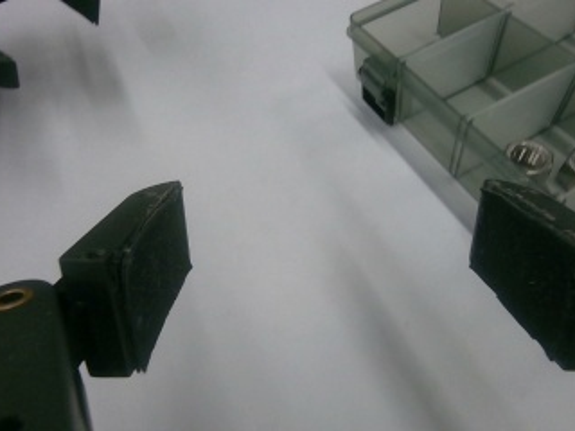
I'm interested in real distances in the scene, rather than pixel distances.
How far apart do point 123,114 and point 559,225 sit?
0.879 ft

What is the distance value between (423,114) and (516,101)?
0.040 m

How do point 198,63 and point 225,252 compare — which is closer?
point 225,252

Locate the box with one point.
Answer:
[498,99]

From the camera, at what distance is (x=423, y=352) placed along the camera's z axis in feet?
0.507

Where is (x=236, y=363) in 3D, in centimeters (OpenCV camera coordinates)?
(-2.2, 6.3, 16.7)

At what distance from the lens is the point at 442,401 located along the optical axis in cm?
14.4

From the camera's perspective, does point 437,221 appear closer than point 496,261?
No

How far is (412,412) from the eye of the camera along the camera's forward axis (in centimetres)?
14.5

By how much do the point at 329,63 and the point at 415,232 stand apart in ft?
0.453

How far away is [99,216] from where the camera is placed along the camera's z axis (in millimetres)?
226

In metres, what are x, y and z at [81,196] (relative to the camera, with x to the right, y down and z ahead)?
(-0.122, -0.011, 0.237)

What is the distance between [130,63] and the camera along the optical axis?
303 mm

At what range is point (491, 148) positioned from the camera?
15.1 centimetres

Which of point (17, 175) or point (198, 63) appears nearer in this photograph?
point (17, 175)

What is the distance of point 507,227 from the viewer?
0.283 ft

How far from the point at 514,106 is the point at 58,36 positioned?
1.190ft

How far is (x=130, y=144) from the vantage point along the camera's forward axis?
0.831 feet
